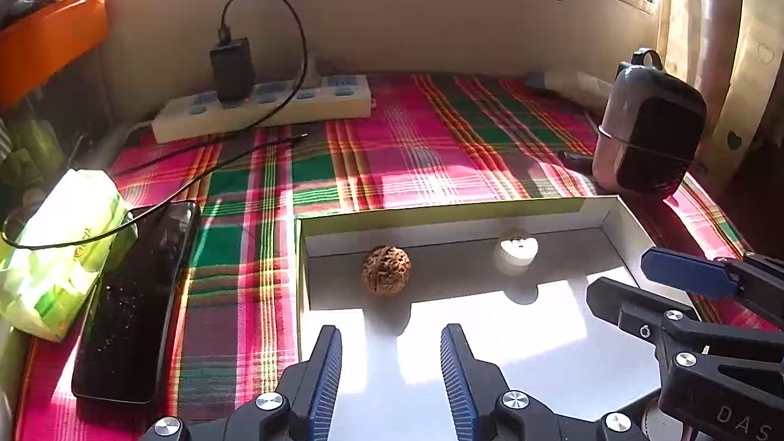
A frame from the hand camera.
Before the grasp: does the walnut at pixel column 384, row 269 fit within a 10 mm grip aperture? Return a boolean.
false
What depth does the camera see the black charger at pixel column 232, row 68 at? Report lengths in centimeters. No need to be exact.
around 31 cm
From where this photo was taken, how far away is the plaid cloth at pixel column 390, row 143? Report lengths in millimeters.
around 324 mm
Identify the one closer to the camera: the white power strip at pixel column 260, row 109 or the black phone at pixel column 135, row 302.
the black phone
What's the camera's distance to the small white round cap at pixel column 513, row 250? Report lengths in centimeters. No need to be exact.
around 21 cm
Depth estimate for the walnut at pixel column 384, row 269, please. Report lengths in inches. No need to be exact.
around 8 in
